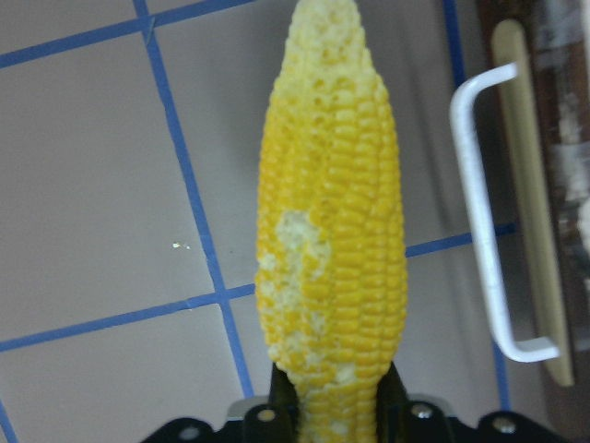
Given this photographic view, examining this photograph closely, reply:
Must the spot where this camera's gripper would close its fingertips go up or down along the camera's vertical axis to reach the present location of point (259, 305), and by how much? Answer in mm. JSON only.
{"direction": "up", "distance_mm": 31}

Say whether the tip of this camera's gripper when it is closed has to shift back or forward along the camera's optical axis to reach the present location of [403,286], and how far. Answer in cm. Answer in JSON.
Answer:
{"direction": "back", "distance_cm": 2.7}

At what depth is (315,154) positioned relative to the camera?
121 mm

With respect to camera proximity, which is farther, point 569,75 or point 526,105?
point 526,105

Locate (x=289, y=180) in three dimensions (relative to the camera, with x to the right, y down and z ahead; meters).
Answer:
(-0.002, -0.012, 0.123)

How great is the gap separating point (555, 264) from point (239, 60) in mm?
272

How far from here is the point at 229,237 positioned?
381mm

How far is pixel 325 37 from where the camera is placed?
12.1 cm

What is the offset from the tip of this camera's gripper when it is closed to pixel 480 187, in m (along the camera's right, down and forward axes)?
(0.086, -0.076, 0.069)

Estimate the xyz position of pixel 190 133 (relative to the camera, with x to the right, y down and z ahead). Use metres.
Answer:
(-0.091, -0.076, 0.362)

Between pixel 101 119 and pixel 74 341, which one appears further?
pixel 74 341

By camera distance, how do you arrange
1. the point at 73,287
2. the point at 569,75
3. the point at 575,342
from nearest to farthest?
the point at 569,75 < the point at 575,342 < the point at 73,287

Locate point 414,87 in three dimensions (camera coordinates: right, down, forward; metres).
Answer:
(0.098, -0.114, 0.358)

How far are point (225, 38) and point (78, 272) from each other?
0.793 feet

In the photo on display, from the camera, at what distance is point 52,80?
35.0 cm

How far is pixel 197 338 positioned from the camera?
40.0 cm

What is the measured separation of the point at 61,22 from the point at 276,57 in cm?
17.4

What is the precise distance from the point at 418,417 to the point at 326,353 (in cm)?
3.0

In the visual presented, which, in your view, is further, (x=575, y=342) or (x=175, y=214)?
(x=175, y=214)

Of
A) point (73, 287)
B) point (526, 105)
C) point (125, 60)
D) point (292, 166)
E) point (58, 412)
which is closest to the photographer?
point (292, 166)

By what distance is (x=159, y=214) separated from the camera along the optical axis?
0.38 m

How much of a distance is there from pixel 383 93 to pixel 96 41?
1.016 ft

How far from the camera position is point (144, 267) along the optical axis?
385 mm

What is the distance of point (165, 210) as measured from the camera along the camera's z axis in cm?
37.5

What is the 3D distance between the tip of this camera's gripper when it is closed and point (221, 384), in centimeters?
28.2

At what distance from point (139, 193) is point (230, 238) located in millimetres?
87

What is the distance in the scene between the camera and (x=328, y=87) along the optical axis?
0.12 m
